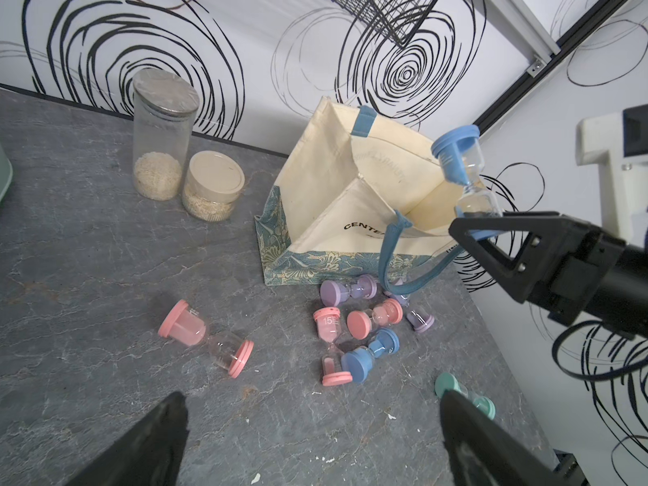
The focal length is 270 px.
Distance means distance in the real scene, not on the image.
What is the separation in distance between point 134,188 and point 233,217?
14.6cm

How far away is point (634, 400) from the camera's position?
54.6 cm

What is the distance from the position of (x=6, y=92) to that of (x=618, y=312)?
714 mm

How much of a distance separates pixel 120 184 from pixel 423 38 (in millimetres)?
604

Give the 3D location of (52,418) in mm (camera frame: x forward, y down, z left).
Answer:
(235, 150, 249)

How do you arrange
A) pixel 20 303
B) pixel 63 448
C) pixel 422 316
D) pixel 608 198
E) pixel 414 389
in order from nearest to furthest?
pixel 608 198, pixel 63 448, pixel 20 303, pixel 414 389, pixel 422 316

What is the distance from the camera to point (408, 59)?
579 mm

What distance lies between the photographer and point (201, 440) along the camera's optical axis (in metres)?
0.285

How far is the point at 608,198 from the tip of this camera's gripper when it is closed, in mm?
250

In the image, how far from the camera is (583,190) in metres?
0.616

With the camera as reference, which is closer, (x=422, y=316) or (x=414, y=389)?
(x=414, y=389)

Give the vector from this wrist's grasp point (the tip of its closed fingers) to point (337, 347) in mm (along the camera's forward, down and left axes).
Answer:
(343, 106, -25)

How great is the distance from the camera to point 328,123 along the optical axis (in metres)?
0.327

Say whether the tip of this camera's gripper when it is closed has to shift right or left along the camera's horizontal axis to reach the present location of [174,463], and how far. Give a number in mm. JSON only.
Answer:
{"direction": "left", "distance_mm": 43}

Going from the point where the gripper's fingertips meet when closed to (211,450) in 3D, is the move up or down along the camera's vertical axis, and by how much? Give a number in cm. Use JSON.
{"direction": "down", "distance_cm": 15.9}

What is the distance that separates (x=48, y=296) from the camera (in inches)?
10.88

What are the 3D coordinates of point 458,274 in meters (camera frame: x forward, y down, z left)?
(0.763, 0.082, -0.367)

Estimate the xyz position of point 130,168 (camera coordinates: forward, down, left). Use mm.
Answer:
(403, -107, 297)

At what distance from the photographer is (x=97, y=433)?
246 mm

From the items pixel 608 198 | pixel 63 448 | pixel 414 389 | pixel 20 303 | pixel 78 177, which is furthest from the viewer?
pixel 414 389

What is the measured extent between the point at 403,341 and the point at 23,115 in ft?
2.228

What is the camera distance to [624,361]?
1.829ft

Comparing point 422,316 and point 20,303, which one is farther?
point 422,316

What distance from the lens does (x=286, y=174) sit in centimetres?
39.4

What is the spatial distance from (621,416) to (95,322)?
0.911 m

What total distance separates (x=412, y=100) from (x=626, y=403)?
0.729 m

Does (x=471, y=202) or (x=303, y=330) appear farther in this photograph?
(x=303, y=330)
